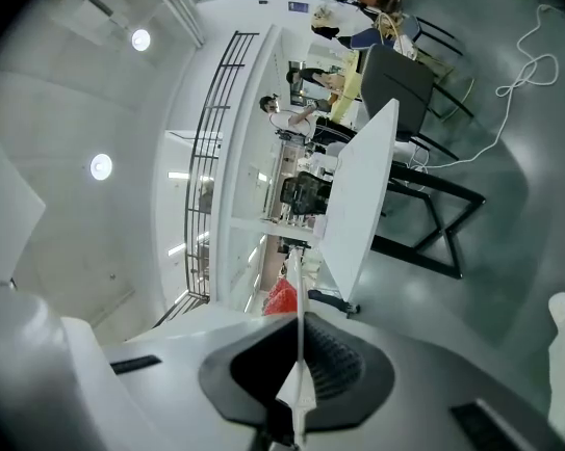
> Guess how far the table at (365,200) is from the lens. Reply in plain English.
The table at (365,200) sits about 49.0 cm away.
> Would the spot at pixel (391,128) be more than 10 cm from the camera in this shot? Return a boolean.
True
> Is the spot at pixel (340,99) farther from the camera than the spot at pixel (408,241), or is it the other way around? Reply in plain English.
My answer is the spot at pixel (340,99).
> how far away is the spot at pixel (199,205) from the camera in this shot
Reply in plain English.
About 396.7 cm.
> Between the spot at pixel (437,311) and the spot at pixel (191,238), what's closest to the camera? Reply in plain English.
The spot at pixel (437,311) is in front.
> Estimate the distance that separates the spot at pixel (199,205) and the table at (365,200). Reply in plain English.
Just about 429.7 cm.
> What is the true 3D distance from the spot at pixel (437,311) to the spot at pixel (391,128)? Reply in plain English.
Approximately 105.5 cm.
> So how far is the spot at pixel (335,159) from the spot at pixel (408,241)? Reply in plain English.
I get 90.3 cm.
